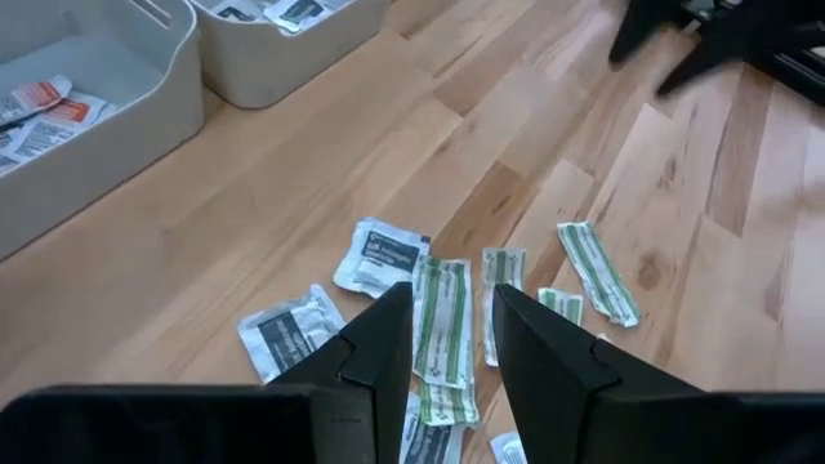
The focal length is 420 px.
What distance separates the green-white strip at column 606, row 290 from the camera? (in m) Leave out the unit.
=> 0.313
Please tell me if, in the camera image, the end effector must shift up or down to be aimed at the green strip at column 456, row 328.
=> down
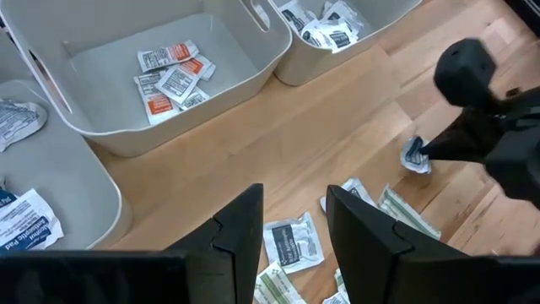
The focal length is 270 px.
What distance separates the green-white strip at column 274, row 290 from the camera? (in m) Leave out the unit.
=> 0.249
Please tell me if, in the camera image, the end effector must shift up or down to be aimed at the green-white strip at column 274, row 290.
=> down
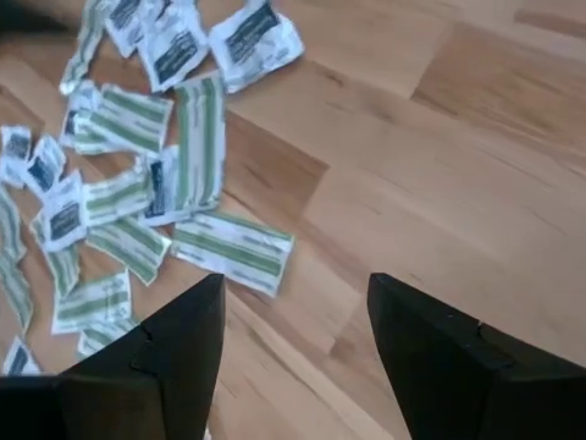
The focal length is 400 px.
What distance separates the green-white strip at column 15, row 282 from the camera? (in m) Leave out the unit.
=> 0.350
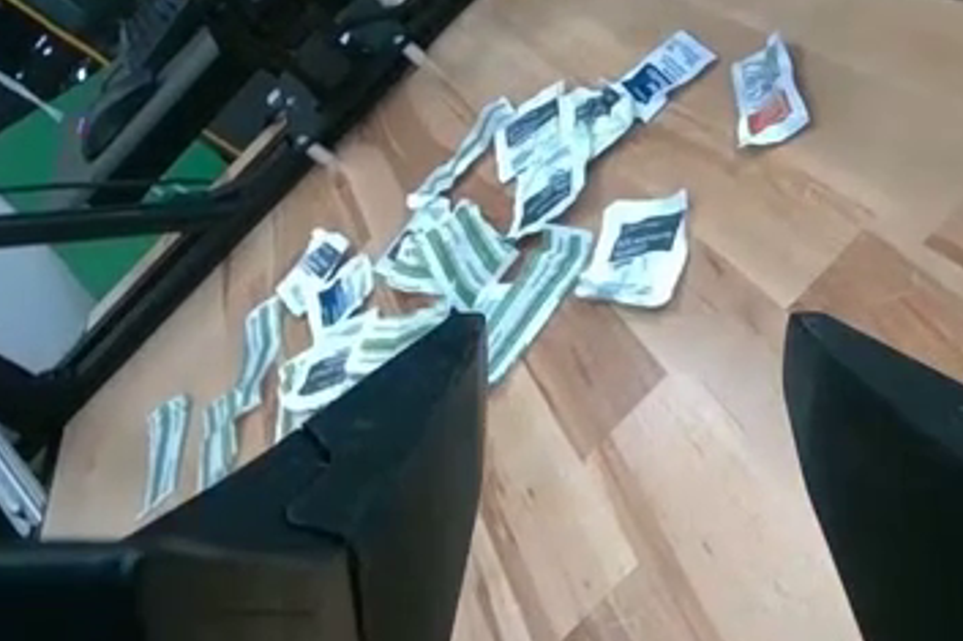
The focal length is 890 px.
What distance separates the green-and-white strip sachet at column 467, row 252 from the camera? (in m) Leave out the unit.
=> 0.448
